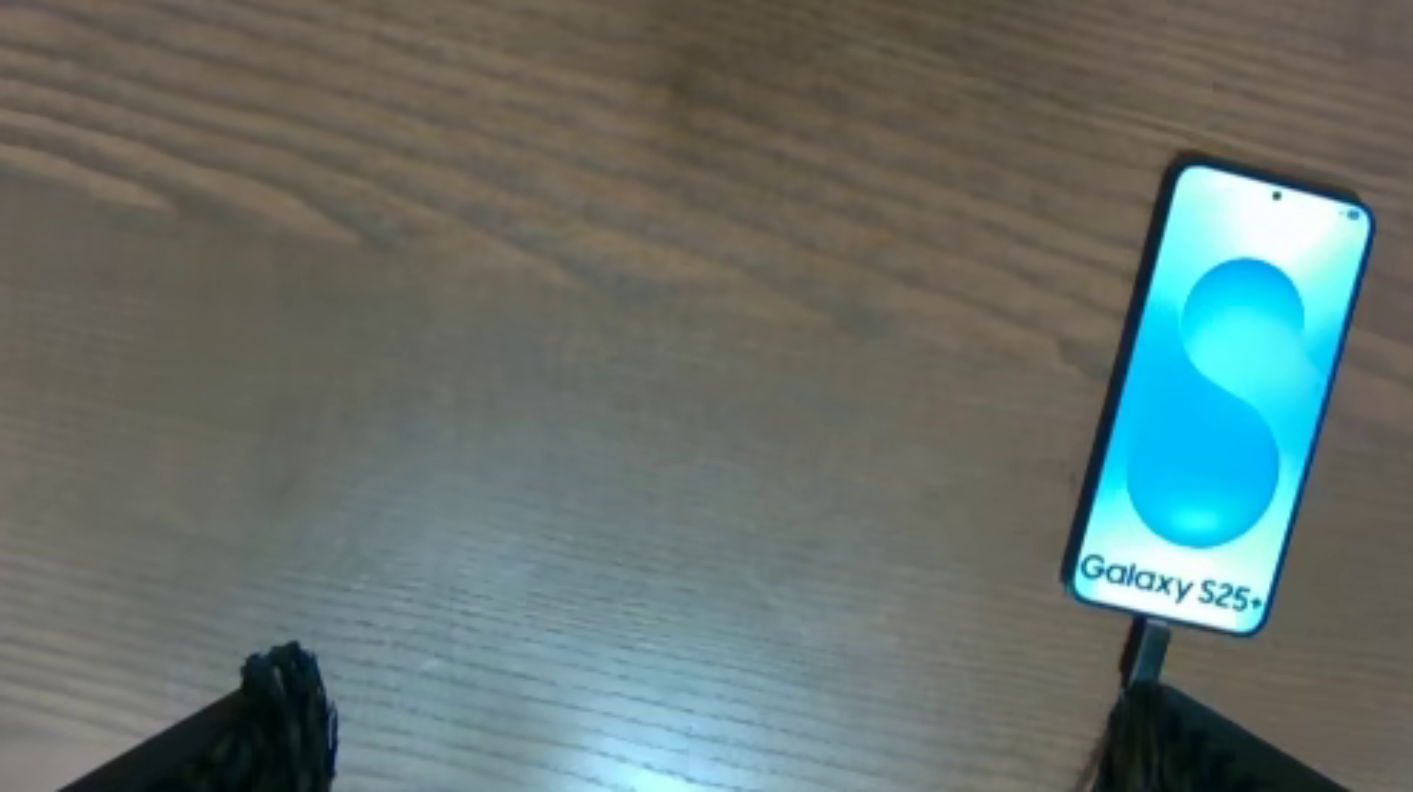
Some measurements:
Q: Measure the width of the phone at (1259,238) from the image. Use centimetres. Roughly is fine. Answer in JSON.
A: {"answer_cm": 8}
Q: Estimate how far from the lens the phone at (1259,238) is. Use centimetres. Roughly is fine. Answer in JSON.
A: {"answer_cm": 32}
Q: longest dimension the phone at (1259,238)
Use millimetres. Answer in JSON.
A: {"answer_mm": 157}
